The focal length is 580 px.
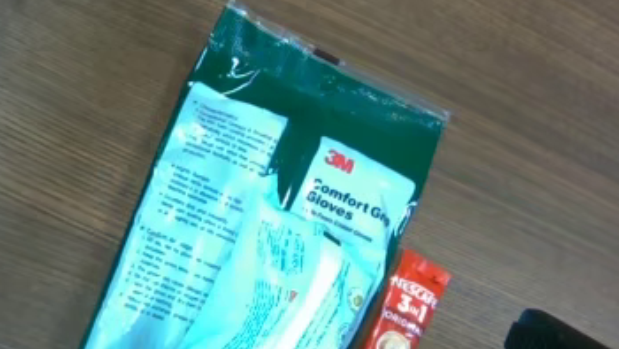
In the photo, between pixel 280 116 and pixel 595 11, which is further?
pixel 595 11

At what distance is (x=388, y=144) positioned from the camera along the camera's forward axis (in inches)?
12.45

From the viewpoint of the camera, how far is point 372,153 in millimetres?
311

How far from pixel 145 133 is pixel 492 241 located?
0.677 feet

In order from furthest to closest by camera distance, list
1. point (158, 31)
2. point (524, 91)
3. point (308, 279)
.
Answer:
point (524, 91) > point (158, 31) > point (308, 279)

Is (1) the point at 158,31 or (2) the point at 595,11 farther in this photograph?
(2) the point at 595,11

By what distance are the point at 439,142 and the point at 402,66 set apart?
0.048 m

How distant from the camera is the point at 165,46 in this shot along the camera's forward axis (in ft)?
0.957

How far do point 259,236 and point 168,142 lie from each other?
0.218ft

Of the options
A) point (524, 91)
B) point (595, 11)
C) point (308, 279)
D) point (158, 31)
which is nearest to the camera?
point (308, 279)

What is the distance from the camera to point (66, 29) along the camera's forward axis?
274 millimetres

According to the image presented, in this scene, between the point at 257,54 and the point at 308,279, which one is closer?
the point at 308,279

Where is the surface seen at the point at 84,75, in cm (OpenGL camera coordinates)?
(-11.4, 5.0, -27.5)

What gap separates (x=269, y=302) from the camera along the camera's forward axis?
0.825 ft

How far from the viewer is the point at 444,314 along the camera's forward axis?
337 millimetres

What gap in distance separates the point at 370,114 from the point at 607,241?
0.175 m

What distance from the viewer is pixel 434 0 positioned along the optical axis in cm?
35.3

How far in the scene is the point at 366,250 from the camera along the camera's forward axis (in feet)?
1.006

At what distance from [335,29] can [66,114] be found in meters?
0.155

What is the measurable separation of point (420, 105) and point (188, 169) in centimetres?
13.5

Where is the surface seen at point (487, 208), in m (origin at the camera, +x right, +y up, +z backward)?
(0.100, -0.019, -0.353)

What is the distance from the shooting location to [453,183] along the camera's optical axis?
1.137 ft

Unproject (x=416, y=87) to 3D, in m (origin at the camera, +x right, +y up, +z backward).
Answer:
(0.060, 0.050, -0.343)
